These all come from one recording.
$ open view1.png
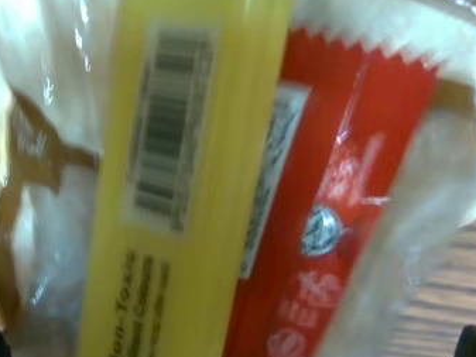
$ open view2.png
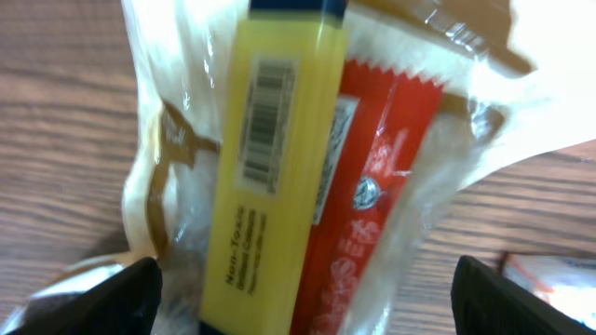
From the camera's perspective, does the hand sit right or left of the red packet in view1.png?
Left.
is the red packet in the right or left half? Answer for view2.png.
Right.
